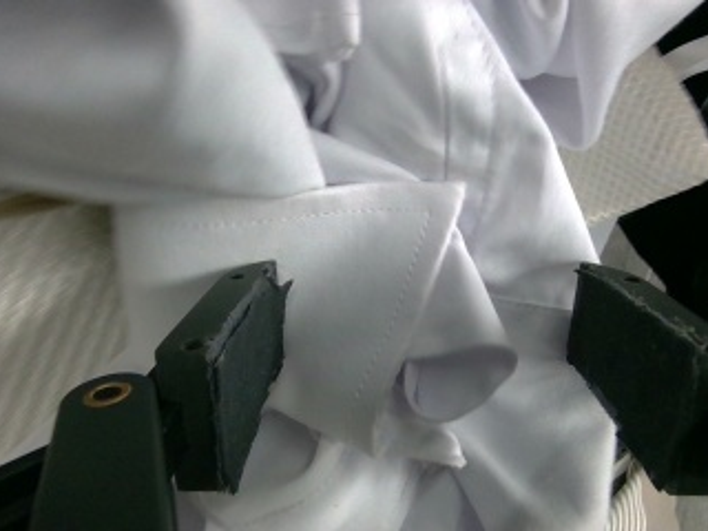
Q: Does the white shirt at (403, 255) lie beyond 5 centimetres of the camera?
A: Yes
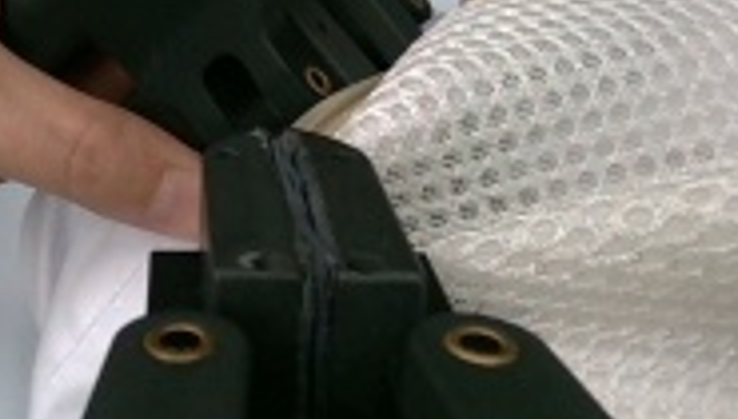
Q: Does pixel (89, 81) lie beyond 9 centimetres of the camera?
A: Yes
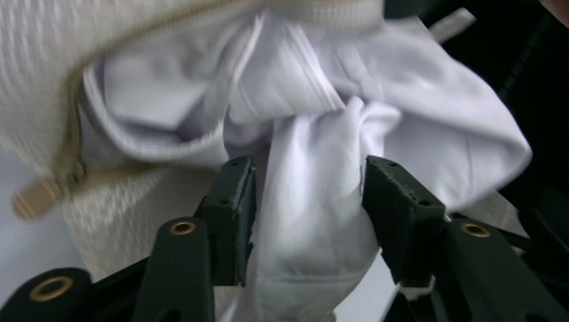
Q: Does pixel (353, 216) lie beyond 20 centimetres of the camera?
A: No
